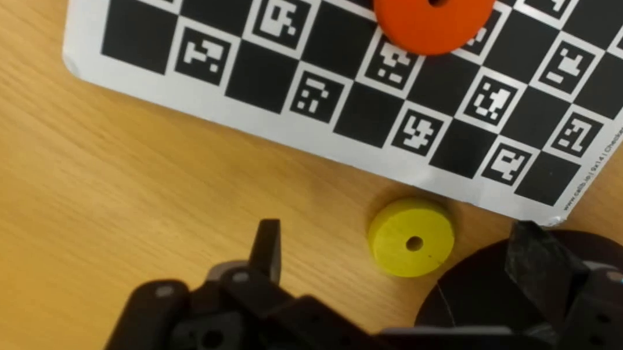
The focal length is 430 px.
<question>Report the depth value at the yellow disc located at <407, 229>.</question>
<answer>177 millimetres.</answer>
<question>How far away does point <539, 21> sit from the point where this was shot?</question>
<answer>141 millimetres.</answer>
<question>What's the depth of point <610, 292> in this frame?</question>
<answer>107 millimetres.</answer>
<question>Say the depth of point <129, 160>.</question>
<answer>173 millimetres.</answer>
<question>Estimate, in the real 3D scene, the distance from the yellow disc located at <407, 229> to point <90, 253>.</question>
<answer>140 millimetres.</answer>
